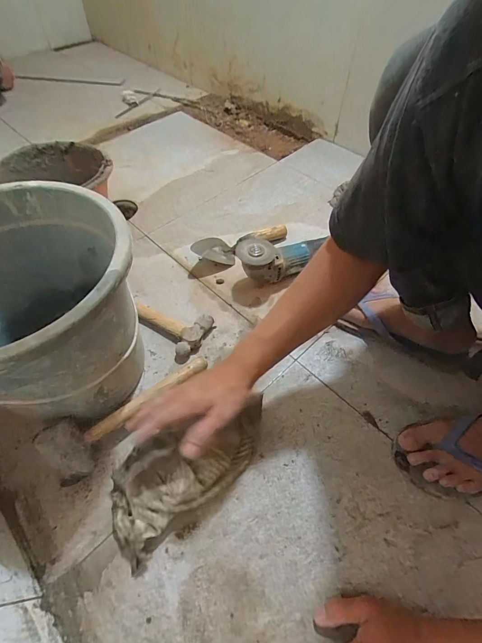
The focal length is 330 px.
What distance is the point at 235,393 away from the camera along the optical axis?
43.0cm

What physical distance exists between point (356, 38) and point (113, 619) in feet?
4.294

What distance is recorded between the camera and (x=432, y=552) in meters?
0.448

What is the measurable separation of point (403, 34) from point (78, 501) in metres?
1.390

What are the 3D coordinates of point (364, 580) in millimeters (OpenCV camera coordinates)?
(164, 343, 432)

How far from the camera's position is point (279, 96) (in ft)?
3.654

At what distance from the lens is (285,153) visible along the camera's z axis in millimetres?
1143

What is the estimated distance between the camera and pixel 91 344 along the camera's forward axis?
1.340 ft

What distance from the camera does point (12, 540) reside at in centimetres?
44.2

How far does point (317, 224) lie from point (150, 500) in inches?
28.95

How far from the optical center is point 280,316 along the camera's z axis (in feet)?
1.430

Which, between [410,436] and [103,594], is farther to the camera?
[410,436]

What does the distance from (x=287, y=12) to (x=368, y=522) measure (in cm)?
110.2

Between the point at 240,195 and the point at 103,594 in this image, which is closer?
the point at 103,594

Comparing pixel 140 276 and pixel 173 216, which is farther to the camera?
pixel 173 216

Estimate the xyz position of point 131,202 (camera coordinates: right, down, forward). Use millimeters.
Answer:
(-318, -345, 946)

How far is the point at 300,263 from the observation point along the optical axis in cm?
71.2

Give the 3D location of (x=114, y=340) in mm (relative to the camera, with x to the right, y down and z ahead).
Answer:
(-176, 26, 451)

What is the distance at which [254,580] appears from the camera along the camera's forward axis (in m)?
0.433

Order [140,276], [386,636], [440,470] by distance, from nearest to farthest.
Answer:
1. [386,636]
2. [440,470]
3. [140,276]

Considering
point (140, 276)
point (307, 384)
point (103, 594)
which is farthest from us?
point (140, 276)

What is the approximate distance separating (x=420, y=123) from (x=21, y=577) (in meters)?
0.627

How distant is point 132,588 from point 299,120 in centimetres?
131.2
